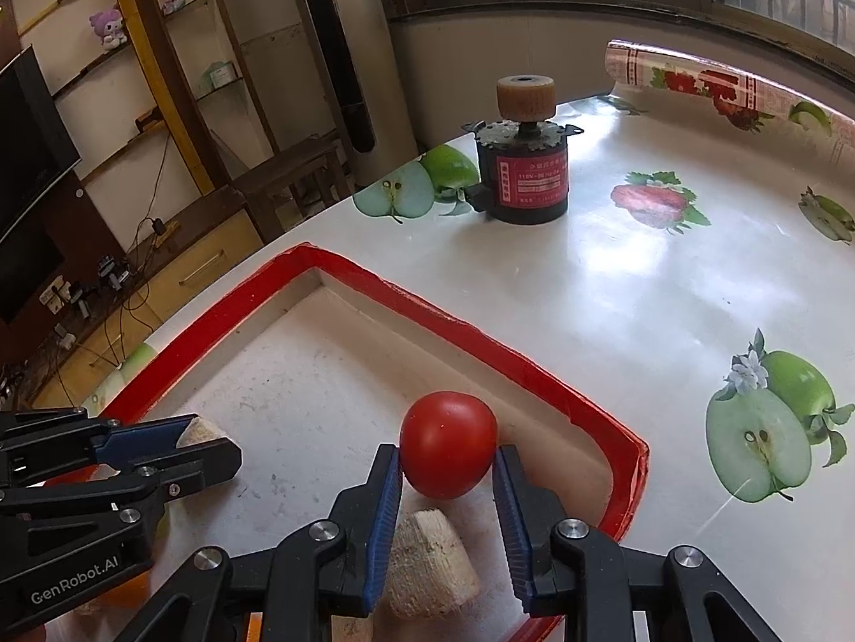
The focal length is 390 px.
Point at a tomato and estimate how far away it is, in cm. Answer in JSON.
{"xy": [450, 432], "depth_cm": 11.0}
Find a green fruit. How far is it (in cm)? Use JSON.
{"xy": [757, 444], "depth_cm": 12.4}
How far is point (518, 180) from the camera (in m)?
0.214
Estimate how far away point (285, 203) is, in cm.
166.1
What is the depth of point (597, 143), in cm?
30.1
